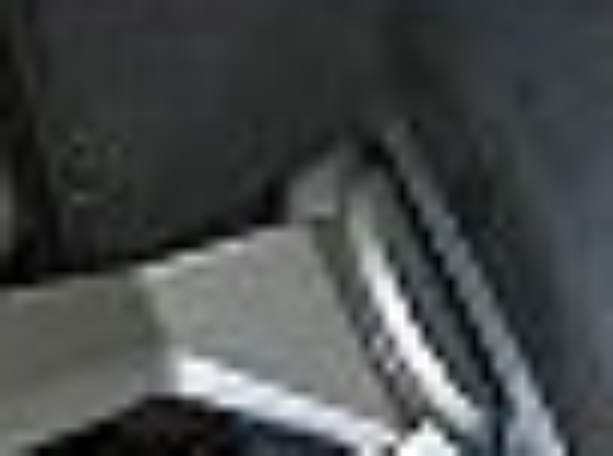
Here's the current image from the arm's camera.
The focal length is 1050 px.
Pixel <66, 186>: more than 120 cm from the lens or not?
No.
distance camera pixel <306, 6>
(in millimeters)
489 mm.
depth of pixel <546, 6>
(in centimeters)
41 cm.
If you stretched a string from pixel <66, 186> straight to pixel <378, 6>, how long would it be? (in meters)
0.19 m.
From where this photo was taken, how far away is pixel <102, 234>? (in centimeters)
52 cm.
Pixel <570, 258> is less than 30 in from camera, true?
Yes.
